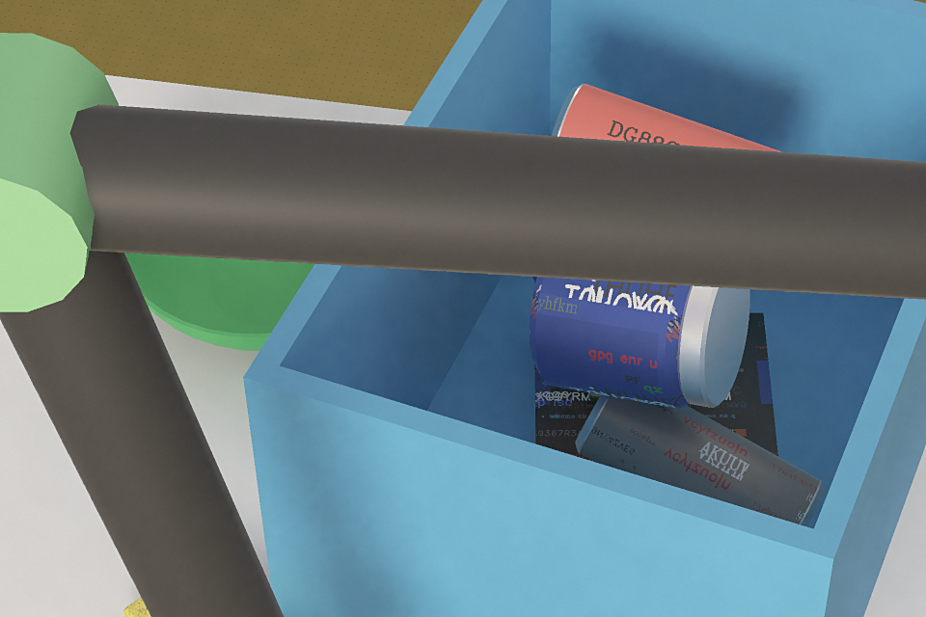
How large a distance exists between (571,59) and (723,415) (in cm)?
24.4

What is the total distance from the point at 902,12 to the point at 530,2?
218mm

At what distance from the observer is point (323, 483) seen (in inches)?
46.43

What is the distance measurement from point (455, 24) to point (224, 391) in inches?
56.94

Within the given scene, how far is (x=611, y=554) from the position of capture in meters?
1.125

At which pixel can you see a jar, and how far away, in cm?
[640,339], 121.7 cm

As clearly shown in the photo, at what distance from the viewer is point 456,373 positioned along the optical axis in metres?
1.431

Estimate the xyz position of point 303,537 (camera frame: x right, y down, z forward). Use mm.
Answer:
(-84, 120, 1222)

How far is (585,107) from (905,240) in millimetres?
494

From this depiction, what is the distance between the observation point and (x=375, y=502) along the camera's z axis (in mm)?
1173

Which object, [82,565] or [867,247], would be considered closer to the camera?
[867,247]

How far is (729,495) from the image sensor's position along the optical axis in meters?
1.277

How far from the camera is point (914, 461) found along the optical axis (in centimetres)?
134.5

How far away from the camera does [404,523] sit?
1.176 m

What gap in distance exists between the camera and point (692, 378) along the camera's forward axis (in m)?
1.218

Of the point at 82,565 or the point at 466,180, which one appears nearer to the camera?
the point at 466,180

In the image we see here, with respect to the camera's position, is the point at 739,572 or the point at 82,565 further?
the point at 82,565

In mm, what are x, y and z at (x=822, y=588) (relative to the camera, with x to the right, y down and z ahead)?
(167, 130, 1078)
